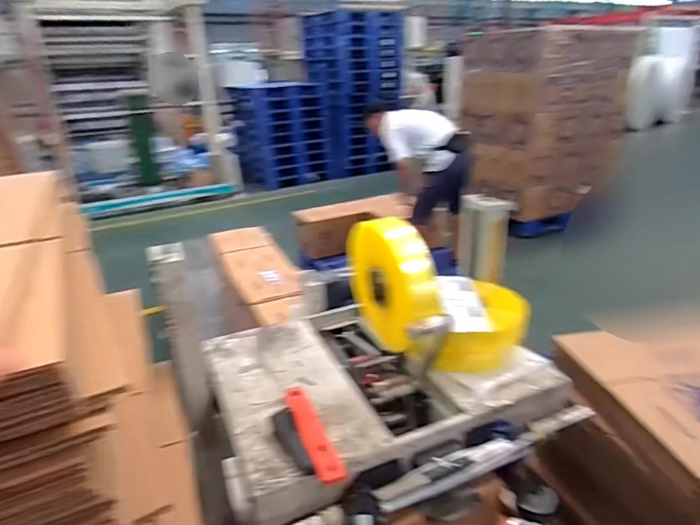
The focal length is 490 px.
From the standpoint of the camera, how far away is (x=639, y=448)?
3.901 ft

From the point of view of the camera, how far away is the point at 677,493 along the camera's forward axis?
1.097 m

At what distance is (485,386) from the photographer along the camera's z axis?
3.320 feet

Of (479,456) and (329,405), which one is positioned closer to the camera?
(479,456)

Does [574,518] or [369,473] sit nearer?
[369,473]

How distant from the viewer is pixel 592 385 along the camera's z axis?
135.6cm

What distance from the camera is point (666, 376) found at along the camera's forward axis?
4.515 feet

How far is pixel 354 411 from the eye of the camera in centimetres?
98.7

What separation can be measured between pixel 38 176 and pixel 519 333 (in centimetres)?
97.8

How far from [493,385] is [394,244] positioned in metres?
0.399

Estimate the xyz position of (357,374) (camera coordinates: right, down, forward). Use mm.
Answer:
(19, 256, 1090)

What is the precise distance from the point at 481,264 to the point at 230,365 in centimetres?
69.2

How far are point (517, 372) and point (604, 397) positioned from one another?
1.579ft

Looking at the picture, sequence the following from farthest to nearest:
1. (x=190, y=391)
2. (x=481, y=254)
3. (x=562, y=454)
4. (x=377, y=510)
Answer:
(x=562, y=454), (x=481, y=254), (x=190, y=391), (x=377, y=510)

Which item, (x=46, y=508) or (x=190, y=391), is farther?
(x=190, y=391)

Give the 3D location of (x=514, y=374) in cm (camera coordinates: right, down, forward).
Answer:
(35.5, 24.5, 102.3)

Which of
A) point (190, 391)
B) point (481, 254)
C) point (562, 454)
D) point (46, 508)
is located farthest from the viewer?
point (562, 454)

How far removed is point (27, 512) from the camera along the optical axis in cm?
37.0

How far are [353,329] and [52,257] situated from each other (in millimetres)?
930

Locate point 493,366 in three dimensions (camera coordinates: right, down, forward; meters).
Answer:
(0.349, 0.257, 1.158)

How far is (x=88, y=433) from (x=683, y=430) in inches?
52.45

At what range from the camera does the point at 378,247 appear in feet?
2.957

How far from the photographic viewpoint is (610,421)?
51.08 inches
